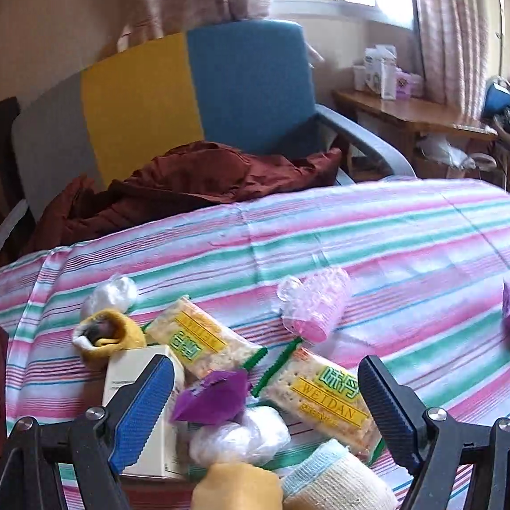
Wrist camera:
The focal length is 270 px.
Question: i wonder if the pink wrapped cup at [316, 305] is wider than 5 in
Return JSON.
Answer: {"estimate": false}

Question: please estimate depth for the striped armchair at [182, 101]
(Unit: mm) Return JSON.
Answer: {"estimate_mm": 683}

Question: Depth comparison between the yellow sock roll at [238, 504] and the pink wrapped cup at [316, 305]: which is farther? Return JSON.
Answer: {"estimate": "pink wrapped cup"}

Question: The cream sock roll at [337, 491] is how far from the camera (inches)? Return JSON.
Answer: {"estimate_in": 4.7}

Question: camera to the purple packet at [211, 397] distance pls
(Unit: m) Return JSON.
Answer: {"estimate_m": 0.157}

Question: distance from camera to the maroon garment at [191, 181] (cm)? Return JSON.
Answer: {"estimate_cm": 46.2}

